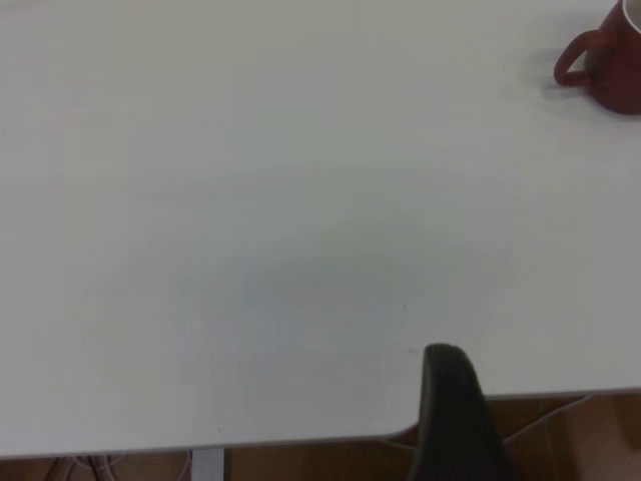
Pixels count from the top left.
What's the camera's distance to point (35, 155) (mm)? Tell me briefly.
Point (35, 155) is at a depth of 431 mm.

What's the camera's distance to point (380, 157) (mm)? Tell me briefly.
Point (380, 157) is at a depth of 438 mm.

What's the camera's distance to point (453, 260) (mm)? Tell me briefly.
Point (453, 260) is at a depth of 404 mm.

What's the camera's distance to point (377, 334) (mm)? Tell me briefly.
Point (377, 334) is at a depth of 383 mm.

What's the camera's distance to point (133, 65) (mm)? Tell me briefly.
Point (133, 65) is at a depth of 467 mm.

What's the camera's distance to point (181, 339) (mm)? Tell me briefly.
Point (181, 339) is at a depth of 379 mm.

